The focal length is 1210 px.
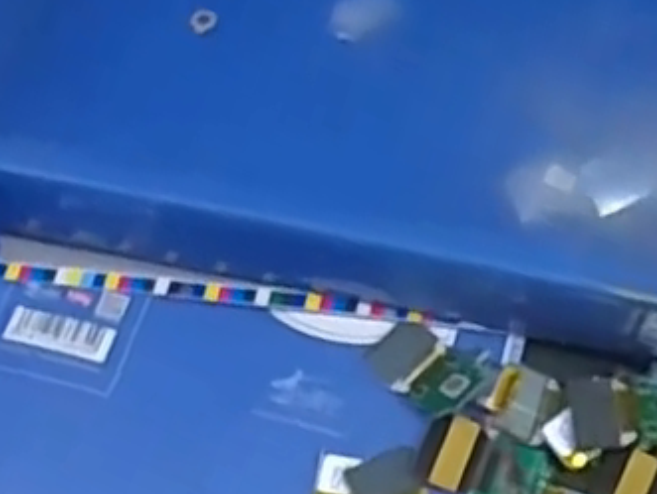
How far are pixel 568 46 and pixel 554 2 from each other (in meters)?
0.02

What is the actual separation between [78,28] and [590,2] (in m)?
0.18

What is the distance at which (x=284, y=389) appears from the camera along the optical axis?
1.235ft

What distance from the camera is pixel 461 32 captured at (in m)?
0.43

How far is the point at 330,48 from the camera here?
16.75 inches

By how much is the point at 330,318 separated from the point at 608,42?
14.7cm

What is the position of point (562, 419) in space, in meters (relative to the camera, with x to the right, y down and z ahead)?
(0.071, 0.052, 0.363)

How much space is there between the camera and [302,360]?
0.38 meters

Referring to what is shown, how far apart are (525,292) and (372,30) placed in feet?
0.38

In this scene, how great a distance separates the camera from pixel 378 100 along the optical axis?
1.379 feet

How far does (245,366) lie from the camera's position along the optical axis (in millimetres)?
380

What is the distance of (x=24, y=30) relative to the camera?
1.284ft

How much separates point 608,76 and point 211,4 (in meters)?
0.14

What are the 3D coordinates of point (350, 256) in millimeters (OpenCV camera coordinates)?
(7, 3, 391)

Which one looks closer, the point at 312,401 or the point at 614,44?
the point at 312,401

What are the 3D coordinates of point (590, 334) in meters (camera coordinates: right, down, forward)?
(0.082, 0.027, 0.375)

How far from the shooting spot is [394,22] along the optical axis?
430 mm

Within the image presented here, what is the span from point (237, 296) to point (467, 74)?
0.377ft

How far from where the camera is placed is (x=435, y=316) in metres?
0.38

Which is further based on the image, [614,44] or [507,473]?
[614,44]
